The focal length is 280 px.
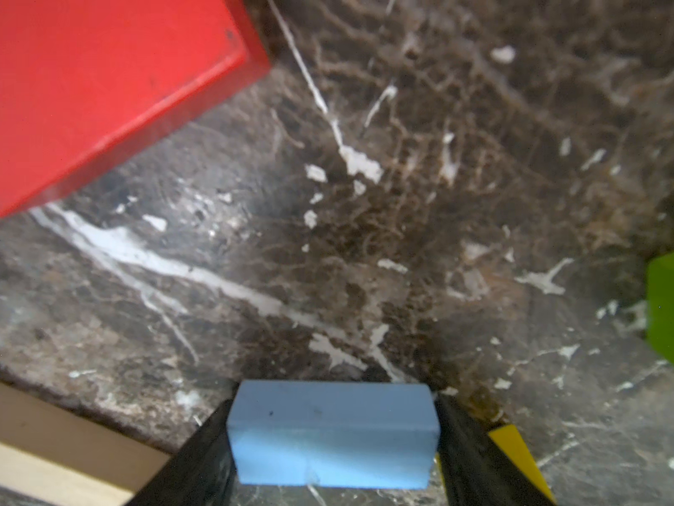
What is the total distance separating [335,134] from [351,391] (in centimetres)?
6.9

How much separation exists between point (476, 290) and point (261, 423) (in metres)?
0.069

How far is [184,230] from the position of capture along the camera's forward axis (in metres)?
0.072

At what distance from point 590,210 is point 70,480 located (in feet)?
0.562

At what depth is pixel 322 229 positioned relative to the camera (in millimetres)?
71

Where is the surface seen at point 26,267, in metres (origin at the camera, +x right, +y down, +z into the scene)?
(-0.084, 0.004, 0.077)

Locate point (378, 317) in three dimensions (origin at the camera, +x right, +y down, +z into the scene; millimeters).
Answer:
(12, 17, 82)

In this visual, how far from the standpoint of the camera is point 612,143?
0.202 feet

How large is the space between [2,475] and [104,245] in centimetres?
8.7

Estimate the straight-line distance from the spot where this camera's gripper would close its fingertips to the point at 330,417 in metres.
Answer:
0.015

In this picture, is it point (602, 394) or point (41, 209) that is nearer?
point (41, 209)

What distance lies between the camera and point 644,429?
100 millimetres

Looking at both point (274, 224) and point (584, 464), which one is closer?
point (274, 224)

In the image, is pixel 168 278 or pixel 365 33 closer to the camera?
pixel 365 33

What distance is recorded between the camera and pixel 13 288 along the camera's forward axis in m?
0.080

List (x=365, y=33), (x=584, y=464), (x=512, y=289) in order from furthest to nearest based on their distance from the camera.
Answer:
(x=584, y=464)
(x=512, y=289)
(x=365, y=33)

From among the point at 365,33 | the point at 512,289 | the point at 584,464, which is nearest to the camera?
the point at 365,33

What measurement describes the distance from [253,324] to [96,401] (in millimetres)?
68

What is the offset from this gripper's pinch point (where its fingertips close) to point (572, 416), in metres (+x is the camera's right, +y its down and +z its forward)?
(0.081, 0.003, 0.003)

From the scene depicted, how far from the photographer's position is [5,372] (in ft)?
0.307

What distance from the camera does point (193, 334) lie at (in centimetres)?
8.6

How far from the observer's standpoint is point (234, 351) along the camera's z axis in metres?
0.088

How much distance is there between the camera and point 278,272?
76 millimetres

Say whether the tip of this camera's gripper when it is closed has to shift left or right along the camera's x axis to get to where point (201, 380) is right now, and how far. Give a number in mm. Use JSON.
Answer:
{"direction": "left", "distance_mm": 45}

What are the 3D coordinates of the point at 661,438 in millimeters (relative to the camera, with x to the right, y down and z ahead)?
(117, 62, 102)

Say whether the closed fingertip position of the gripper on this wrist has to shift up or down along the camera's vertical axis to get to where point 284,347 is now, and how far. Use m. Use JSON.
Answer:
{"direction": "up", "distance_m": 0.023}
